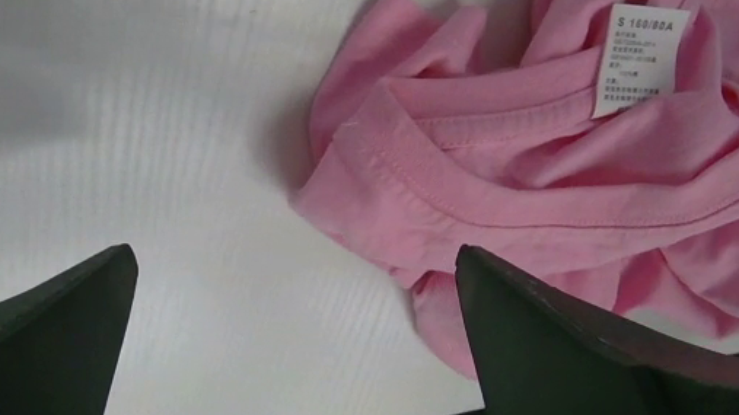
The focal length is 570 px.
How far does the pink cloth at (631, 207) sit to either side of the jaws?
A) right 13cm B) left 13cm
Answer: A
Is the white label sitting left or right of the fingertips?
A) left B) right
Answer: B
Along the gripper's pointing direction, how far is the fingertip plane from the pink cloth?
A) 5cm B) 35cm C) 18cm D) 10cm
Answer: A
